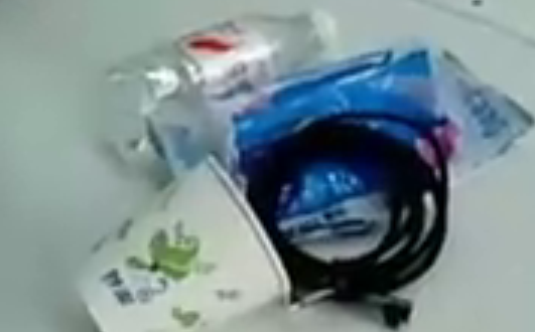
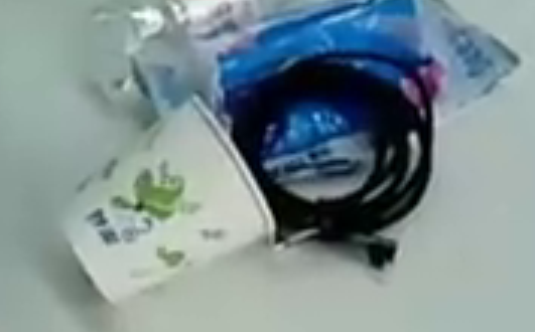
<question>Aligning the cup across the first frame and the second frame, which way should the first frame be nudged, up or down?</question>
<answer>up</answer>
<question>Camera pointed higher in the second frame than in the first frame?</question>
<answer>no</answer>
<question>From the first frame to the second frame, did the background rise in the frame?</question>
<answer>yes</answer>
